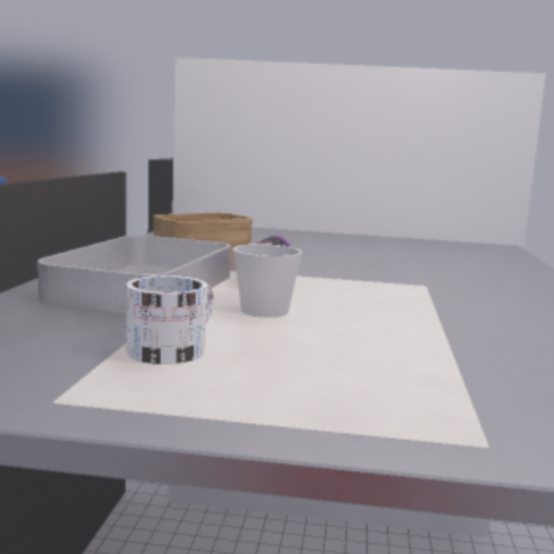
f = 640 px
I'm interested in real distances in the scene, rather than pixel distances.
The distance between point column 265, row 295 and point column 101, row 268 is 12.8 inches.
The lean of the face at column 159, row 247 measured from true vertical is 0°.
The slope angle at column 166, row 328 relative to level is 90°.
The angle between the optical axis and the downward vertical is 78°.
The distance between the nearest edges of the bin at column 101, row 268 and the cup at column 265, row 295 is 2.7 inches.
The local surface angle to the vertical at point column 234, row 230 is 0°.
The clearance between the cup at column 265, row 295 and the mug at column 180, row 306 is 3.5 inches.
